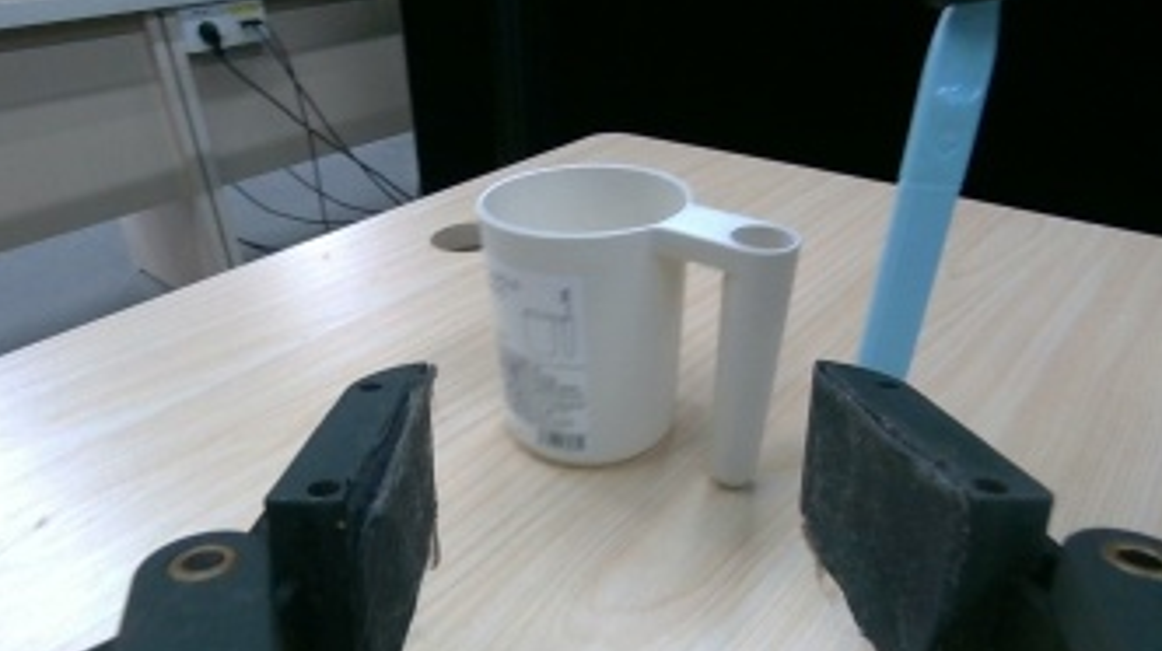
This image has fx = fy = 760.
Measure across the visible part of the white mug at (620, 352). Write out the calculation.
Physical span ≈ 11.3 cm
Endpoints: (605, 461), (646, 170)
Span in the image = √((646 - 605)² + (461 - 170)²) = 294 px
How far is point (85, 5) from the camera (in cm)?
128.6
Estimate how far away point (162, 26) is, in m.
1.392
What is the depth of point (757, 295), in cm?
23.4
